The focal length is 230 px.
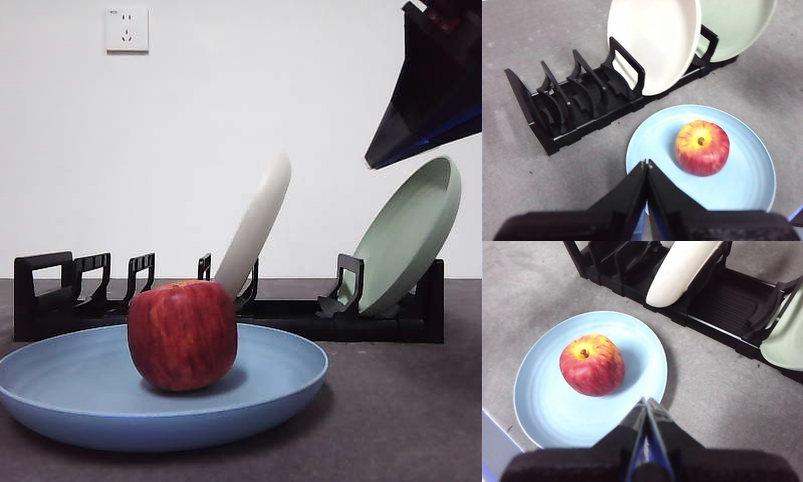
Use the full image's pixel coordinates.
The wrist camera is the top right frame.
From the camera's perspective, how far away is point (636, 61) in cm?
35.4

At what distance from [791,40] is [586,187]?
0.545m

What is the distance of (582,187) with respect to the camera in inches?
12.46

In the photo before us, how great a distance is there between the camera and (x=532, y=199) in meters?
0.305

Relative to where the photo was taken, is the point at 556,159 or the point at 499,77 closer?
the point at 556,159

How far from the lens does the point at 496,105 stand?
1.306 feet

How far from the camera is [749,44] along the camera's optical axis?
39.1 centimetres

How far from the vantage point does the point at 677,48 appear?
0.334 m

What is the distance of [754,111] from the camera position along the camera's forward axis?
1.313ft

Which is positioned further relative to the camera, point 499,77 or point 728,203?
point 499,77

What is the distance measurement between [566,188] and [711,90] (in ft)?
0.983

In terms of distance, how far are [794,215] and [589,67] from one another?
353 millimetres

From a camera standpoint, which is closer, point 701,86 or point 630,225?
point 630,225

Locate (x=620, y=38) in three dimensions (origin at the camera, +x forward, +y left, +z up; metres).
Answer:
(0.412, 0.046, 0.148)

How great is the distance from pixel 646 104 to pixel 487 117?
0.267 metres

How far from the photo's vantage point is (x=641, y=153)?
34.2cm

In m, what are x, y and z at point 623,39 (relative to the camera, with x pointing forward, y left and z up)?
(0.413, 0.042, 0.147)
